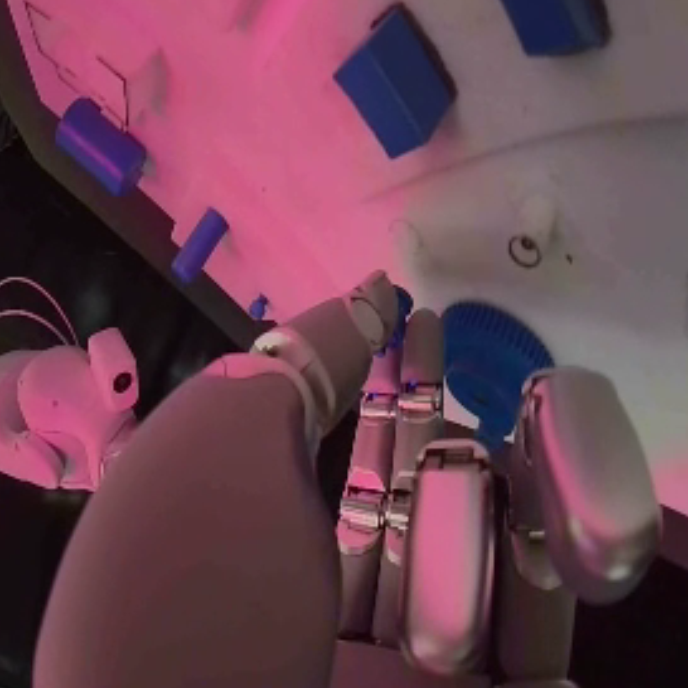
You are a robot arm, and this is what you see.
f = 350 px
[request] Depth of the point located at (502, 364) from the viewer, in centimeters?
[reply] 13.5
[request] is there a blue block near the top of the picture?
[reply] yes, there's a blue block sitting on the table up there.
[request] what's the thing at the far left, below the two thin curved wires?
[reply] part of another robot, maybe an arm
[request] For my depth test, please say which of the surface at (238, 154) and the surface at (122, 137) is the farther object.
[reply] surface at (122, 137)
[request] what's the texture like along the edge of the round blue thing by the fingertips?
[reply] its edge is lined with lots of small ridges or teeth.
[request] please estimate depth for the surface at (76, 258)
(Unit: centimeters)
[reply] 78.2
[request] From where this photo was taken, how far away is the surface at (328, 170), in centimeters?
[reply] 12.9
